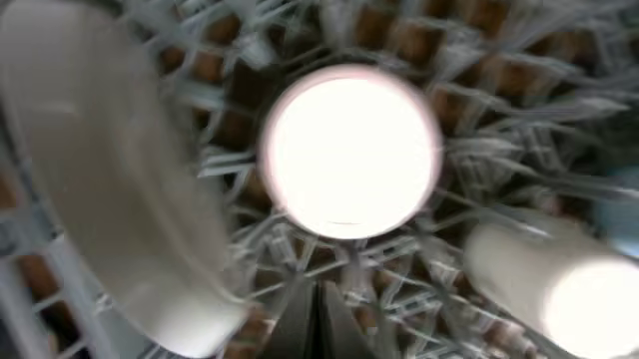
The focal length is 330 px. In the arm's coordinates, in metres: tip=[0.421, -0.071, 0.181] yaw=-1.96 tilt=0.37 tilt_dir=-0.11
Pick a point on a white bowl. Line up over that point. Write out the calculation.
White bowl: pixel (349, 150)
Where the gripper would land: (335, 223)
Gap right in the image ≈ 0.008 m
Gap up in the image ≈ 0.044 m
Image right, in the arm's axes = (cos(yaw), sin(yaw)) = (cos(-1.96), sin(-1.96)) = (-0.379, -0.925)
Image up, in the arm's axes = (-sin(yaw), cos(yaw)) = (0.925, -0.379)
Move = gap right × image right + gap up × image up = 0.008 × (-0.379, -0.925) + 0.044 × (0.925, -0.379) = (0.038, -0.024) m
New position = tip + move = (0.421, -0.071) + (0.038, -0.024) = (0.459, -0.095) m
Distance to move = √(0.038² + (-0.024)²) = 0.045 m
Lined up before moving (within 0.02 m)? 0.045 ≥ 0.02, so no
